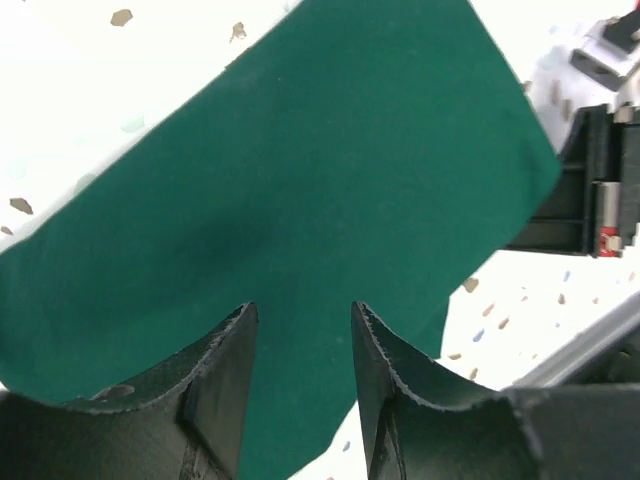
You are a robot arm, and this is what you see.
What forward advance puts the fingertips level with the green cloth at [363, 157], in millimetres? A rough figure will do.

91 millimeters

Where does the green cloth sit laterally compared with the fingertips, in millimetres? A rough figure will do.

right: 28 millimeters

